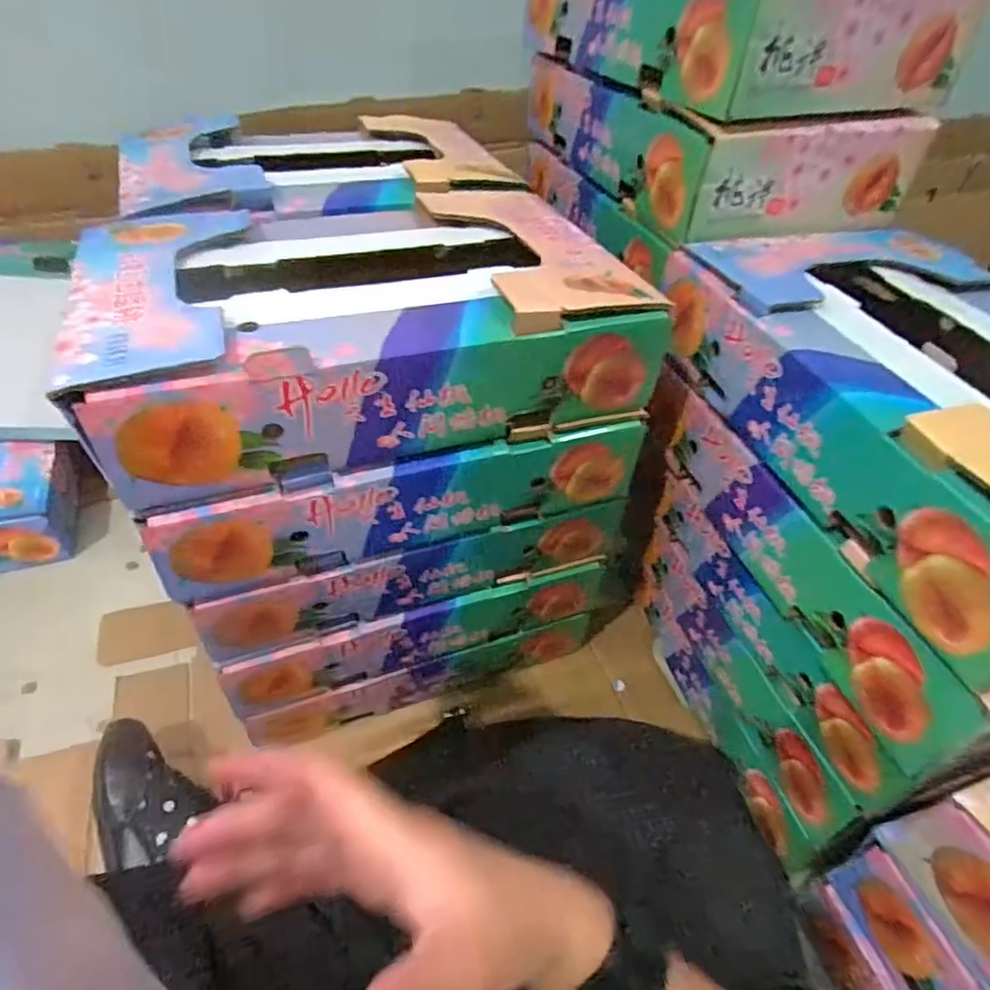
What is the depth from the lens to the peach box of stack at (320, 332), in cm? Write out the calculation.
Opposite edges: (52, 401), (644, 280)
Physical size parallel to the image plane ≈ 48.8 cm
Apparent size = √((644 − 52)² + (401 − 280)²) = 604 px
Focal length ≈ 620 px
Depth = focal length × physical size ÷ apparent size = 620 × 48.8 ÷ 604 = 50.1 cm
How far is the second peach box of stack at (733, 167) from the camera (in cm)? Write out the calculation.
Opposite edges: (528, 123), (912, 182)
Physical size parallel to the image plane ≈ 42.9 cm
Apparent size = √((912 − 528)² + (182 − 123)²) = 389 px
Depth = focal length × physical size ÷ apparent size = 620 × 42.9 ÷ 389 = 68.4 cm
